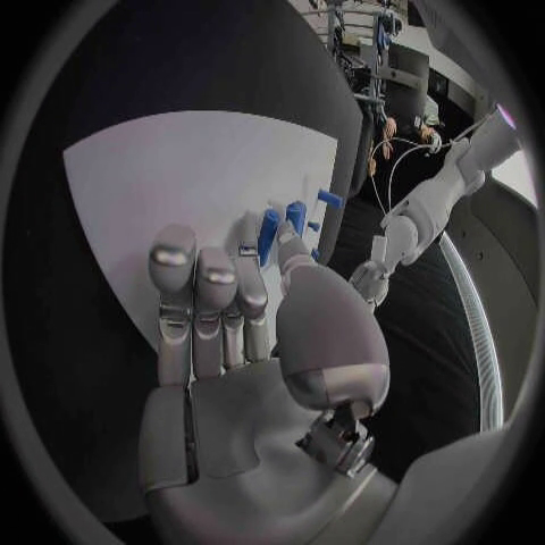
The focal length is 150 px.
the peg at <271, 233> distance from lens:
14.1 cm.
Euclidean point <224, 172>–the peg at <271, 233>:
6.2 cm.
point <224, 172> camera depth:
10.0 cm.
